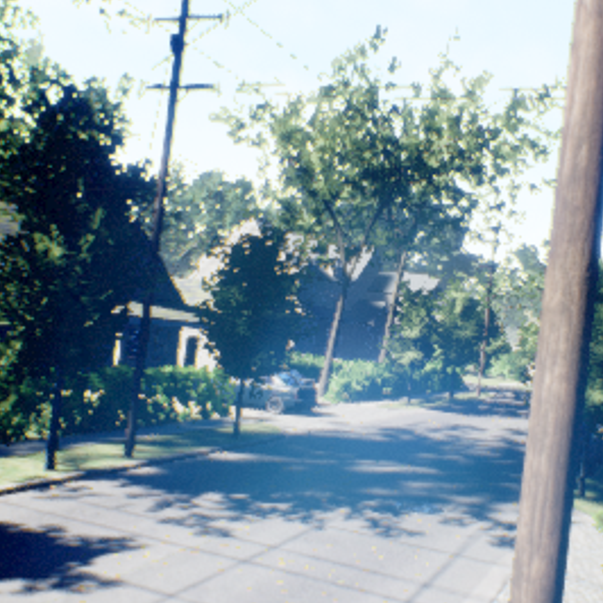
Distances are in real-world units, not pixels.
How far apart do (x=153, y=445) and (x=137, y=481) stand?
3726 mm

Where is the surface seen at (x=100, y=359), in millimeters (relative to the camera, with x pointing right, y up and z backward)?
(-4003, -1207, -15619)

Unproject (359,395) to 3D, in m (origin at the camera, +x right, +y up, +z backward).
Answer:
(3.22, -4.97, -37.97)

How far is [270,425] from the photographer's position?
1006 inches

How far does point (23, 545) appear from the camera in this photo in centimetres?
1139

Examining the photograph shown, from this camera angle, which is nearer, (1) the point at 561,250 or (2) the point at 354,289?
(1) the point at 561,250

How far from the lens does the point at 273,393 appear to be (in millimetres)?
29361

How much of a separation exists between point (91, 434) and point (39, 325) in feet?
22.3

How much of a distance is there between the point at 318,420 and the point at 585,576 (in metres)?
17.3

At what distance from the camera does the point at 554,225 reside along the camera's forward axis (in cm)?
288

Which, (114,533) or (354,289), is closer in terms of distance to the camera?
(114,533)

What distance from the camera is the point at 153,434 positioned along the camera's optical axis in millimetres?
21547

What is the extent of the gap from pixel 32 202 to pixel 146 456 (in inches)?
258

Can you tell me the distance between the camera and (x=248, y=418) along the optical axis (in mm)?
27228

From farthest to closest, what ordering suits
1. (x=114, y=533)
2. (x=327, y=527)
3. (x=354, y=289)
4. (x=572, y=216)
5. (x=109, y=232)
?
1. (x=354, y=289)
2. (x=109, y=232)
3. (x=327, y=527)
4. (x=114, y=533)
5. (x=572, y=216)

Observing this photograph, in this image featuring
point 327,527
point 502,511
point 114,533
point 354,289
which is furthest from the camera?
point 354,289

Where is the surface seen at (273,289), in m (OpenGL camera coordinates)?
(-0.71, 0.35, -22.04)

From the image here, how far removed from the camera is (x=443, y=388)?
166 ft

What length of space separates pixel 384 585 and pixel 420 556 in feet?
5.83

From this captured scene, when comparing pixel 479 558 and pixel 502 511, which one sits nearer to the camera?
pixel 479 558

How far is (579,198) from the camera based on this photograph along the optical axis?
281 cm

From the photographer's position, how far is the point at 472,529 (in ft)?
46.6

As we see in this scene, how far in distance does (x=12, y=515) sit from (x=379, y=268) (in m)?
66.4
